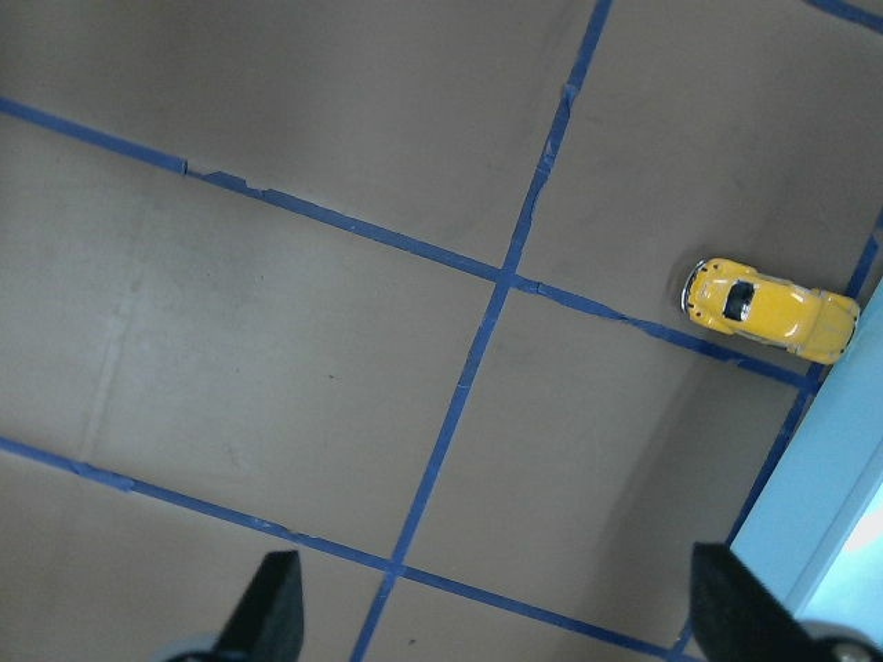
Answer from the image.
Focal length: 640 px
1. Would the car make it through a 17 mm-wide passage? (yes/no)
no
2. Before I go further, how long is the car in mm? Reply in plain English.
The physical length of the car comes to roughly 115 mm.
